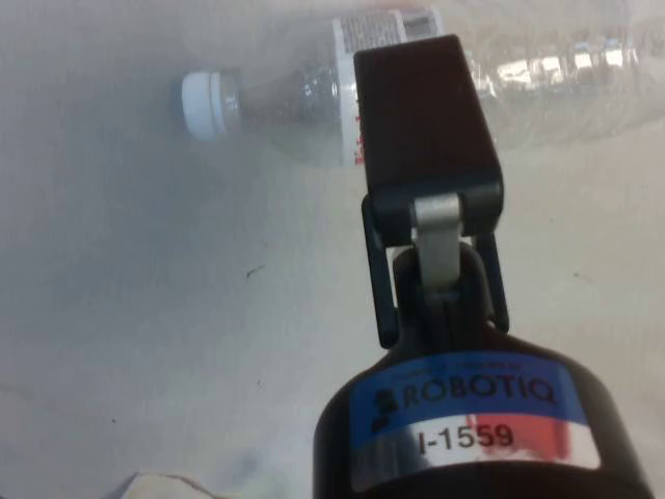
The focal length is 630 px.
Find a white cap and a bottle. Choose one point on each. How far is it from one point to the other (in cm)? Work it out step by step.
White cap: at (202, 87), depth ~ 29.6 cm
Bottle: at (564, 72), depth ~ 27.5 cm
Difference in the image plane ~ 16.1 cm
Depth difference = 29.6 - 27.5 = 2.1 cm
Distance = sqrt(difference in the image plane**2 + depth difference**2) = sqrt(16.1**2 + 2.1**2) = 16.2 cm
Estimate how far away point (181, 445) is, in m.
0.57
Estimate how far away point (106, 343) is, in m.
0.47
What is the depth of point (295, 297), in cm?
44.8
